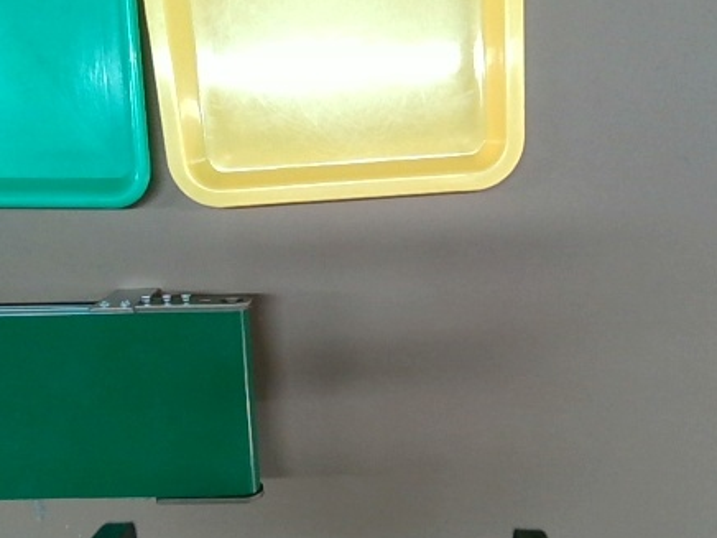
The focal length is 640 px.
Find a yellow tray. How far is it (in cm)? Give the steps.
Pixel: (337, 53)
Edges: (153, 60), (521, 56)
Size in the image = sqrt((521 - 153)^2 + (60 - 56)^2) = 368 px
Real size: about 26.6 cm
Depth = focal length * real size / size in the image = 640 * 26.6 / 368 = 46.3 cm
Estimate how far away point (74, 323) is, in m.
0.46
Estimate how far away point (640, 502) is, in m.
0.58
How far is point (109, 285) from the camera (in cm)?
52.1
